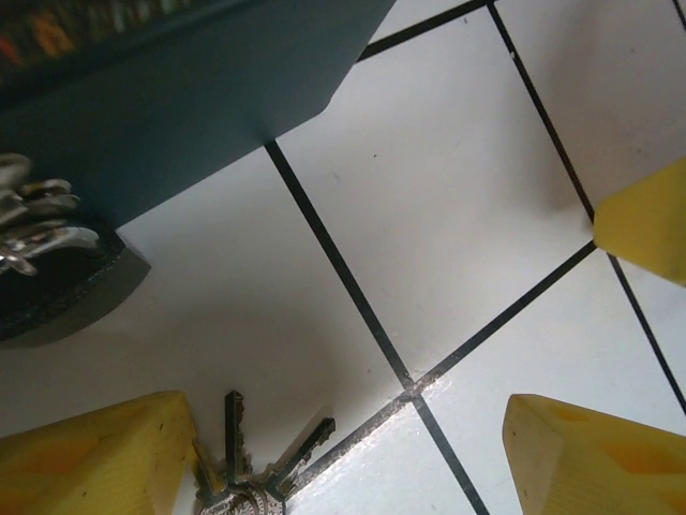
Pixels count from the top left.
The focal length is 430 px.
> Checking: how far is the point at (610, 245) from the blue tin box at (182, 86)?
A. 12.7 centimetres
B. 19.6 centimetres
A. 12.7 centimetres
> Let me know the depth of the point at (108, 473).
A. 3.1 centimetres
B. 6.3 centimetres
B. 6.3 centimetres
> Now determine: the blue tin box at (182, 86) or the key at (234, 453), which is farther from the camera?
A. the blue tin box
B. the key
B. the key
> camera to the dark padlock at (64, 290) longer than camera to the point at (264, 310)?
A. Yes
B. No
B. No
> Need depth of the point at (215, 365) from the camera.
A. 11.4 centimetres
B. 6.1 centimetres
A. 11.4 centimetres
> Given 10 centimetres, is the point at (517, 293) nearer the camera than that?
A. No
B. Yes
A. No
